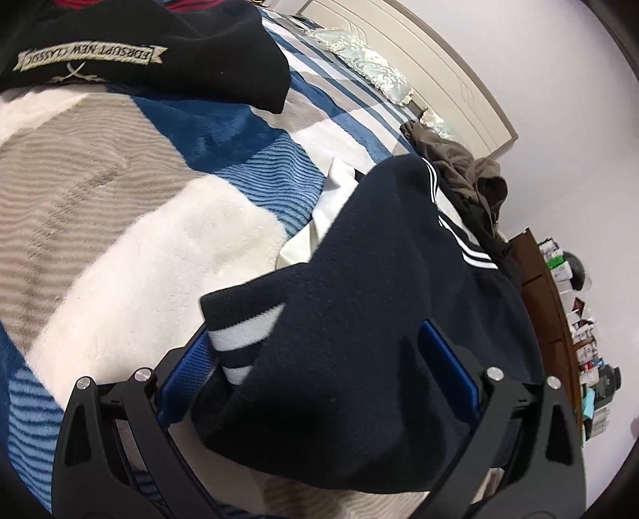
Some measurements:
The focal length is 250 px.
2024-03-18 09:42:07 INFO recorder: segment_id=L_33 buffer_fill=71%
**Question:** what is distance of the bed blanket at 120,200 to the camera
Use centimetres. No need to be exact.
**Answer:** 11 cm

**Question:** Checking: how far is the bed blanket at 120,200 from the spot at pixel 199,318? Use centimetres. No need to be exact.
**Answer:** 9 cm

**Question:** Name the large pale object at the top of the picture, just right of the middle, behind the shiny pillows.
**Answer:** It is the curved headboard of a bed.

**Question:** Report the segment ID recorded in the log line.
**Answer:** The segment ID is L_33.

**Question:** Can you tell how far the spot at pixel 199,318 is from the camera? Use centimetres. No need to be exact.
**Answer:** 11 cm

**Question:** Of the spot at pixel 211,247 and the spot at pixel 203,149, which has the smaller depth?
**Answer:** the spot at pixel 211,247

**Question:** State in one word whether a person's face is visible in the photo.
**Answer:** No

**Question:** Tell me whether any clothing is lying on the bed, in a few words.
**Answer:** Yes, there is clothing.

